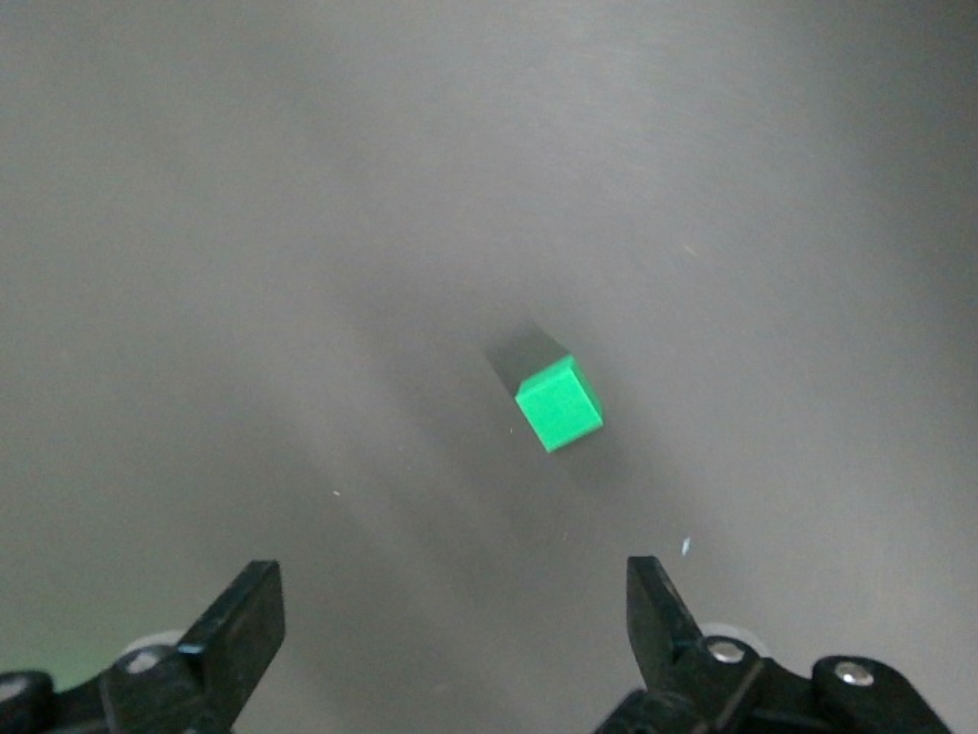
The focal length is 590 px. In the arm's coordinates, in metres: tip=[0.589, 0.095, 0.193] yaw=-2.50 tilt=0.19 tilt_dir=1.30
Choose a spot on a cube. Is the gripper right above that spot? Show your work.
Cube: at (558, 404)
Spot straight below the gripper: (527, 410)
Error right in the picture ≈ 0.021 m
Error up in the picture ≈ 0.013 m
Picture right, in the arm's axes = (cos(yaw), sin(yaw)) = (cos(-2.50), sin(-2.50)) = (-0.801, -0.598)
Picture up, in the arm's axes = (-sin(yaw), cos(yaw)) = (0.598, -0.801)
Move = error right × picture right + error up × picture up = 0.021 × (-0.801, -0.598) + 0.013 × (0.598, -0.801) = (-0.009, -0.023) m
Target = tip + move = (0.589, 0.095) + (-0.009, -0.023) = (0.580, 0.072) m
Distance to move = √((-0.009)² + (-0.023)²) = 0.025 m
Lined up (within 0.02 m)? 0.025 ≥ 0.02, so no
